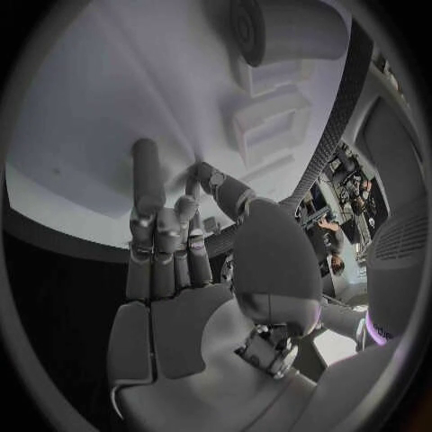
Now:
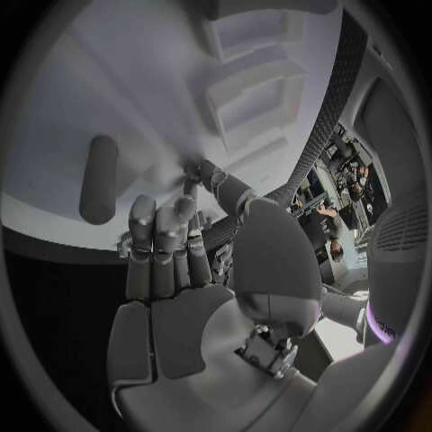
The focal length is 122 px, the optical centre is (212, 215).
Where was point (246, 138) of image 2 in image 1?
[261, 156]
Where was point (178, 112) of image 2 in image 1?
[210, 129]
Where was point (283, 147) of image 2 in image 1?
[290, 163]
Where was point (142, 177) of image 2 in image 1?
[169, 180]
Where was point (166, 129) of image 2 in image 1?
[197, 141]
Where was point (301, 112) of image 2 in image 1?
[307, 134]
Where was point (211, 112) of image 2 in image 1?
[235, 132]
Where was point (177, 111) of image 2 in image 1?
[209, 128]
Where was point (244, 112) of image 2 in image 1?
[261, 133]
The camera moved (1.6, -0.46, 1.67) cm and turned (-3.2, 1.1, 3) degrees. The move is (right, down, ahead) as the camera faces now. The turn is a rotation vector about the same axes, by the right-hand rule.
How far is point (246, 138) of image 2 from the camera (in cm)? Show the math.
Same point in image 1: (261, 156)
Lens distortion: too large to triangulate
Estimated depth ≈ 8.8 cm
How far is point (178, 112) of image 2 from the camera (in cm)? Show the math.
Same point in image 1: (210, 129)
Lens distortion: too large to triangulate
Estimated depth ≈ 6.8 cm
